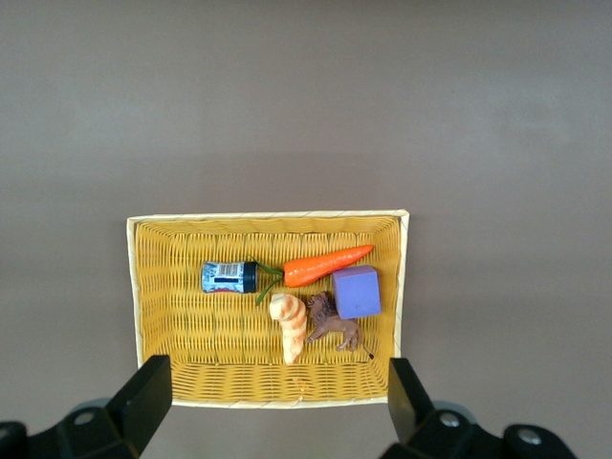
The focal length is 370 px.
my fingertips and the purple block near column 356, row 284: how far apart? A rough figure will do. About 0.38 m.
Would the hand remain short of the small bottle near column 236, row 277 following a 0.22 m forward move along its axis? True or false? True.
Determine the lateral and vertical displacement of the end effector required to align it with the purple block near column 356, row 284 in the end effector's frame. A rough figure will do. 0.08 m to the right, 0.06 m down.
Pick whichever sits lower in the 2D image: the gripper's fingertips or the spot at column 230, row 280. The gripper's fingertips.
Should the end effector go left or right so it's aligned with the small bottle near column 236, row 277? Left.
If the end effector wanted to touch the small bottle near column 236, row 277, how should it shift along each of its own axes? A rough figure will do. 0.09 m to the left, 0.05 m down, 0.37 m forward.
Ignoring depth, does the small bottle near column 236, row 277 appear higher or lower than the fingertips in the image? Higher.
